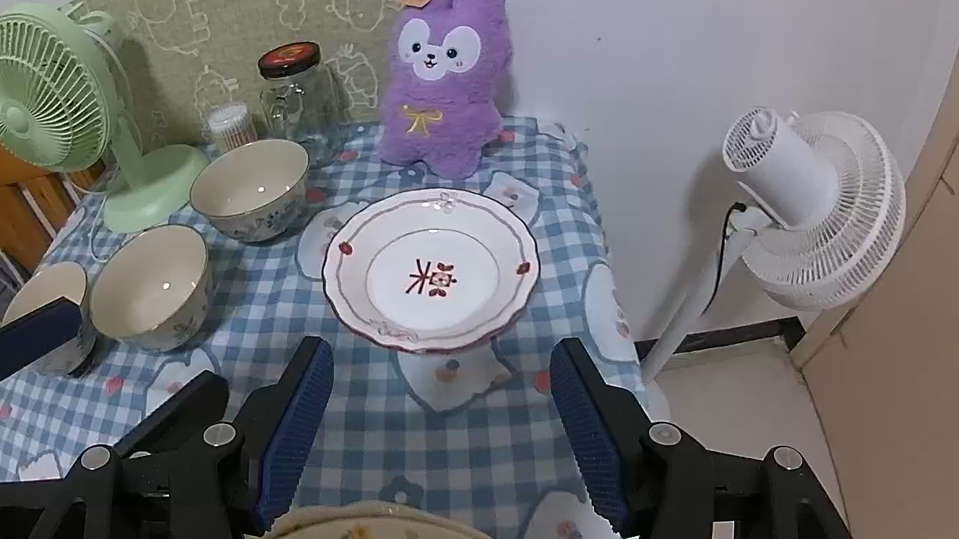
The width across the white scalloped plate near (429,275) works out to 0.177 m.
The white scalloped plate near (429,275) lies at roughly 0.386 m from the camera.
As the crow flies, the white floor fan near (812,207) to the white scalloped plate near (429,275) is 0.483 m.
